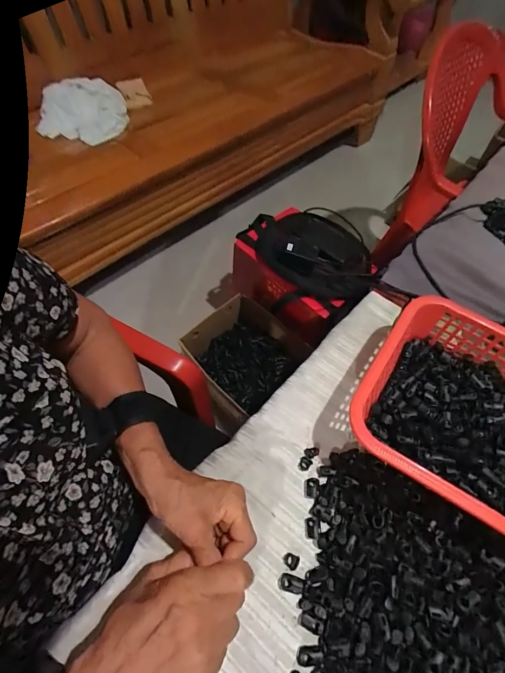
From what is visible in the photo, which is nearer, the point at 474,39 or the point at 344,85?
the point at 474,39

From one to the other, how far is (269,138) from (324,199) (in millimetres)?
322

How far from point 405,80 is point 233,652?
1965 millimetres

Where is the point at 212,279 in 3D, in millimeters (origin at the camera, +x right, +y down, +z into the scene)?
(-122, -173, 1101)

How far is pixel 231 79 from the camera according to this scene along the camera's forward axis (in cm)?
102.0

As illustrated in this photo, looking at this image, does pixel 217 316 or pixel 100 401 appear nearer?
pixel 100 401

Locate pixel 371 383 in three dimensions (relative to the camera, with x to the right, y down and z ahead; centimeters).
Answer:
(12.4, 5.0, 37.6)

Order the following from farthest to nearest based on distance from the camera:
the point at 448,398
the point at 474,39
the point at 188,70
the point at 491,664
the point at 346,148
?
the point at 346,148
the point at 188,70
the point at 474,39
the point at 448,398
the point at 491,664

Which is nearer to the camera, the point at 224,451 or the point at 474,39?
the point at 224,451

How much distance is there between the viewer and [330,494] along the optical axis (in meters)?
0.372

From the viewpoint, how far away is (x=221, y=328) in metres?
0.977

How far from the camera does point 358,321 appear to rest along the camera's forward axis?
0.501 m

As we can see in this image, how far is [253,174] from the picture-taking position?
1.100 meters

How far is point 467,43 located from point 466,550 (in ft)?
2.966

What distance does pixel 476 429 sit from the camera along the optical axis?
39.9cm

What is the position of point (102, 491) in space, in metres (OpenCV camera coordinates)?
(-0.141, 0.146, 0.338)

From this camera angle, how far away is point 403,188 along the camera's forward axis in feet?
3.963

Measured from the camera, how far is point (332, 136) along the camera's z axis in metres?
1.265

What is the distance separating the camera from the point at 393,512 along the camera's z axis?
1.195 ft

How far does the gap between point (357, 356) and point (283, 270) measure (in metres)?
0.361

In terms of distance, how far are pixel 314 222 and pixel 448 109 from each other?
0.429m

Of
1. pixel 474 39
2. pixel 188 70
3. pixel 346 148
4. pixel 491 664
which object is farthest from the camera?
pixel 346 148

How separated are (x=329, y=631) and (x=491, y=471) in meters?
0.217
